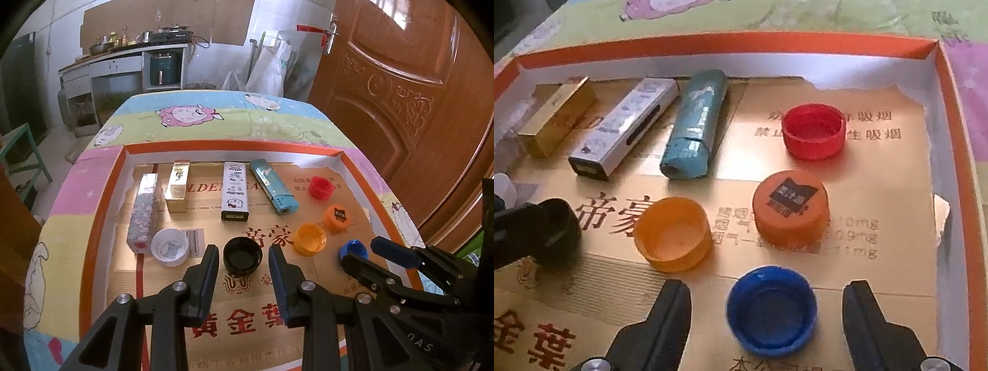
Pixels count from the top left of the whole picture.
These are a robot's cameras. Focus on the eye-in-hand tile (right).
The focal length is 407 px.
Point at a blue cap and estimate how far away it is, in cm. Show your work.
Position in the image: (771, 310)
Endpoints: (725, 312), (817, 312)
Size in the image = 817 − 725 = 92 px
Physical size ≈ 3.1 cm
Distance = focal length × physical size ÷ size in the image = 407 × 3.1 ÷ 92 = 13.7 cm
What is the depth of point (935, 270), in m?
0.14
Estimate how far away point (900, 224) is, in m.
0.16
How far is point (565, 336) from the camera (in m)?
0.14
